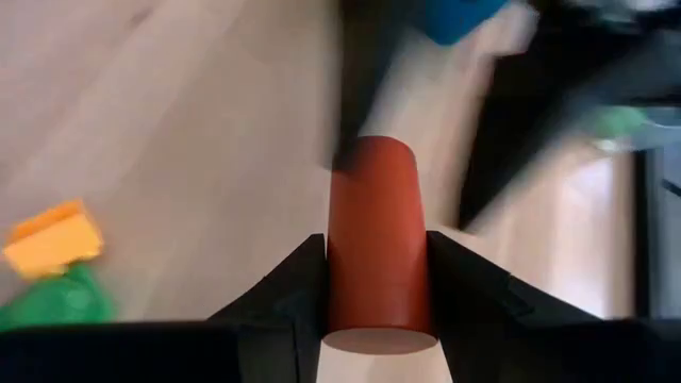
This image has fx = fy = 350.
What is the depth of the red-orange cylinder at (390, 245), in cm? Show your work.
True span ≈ 2.7 cm
Edges: (328, 245), (426, 245)
Span in the image = 426 - 328 = 98 px
Distance = focal length · true span / span in the image = 350 · 2.7 / 98 = 9.6 cm
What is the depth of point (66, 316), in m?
0.15
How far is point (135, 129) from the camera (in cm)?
21.6
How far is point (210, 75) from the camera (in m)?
0.24
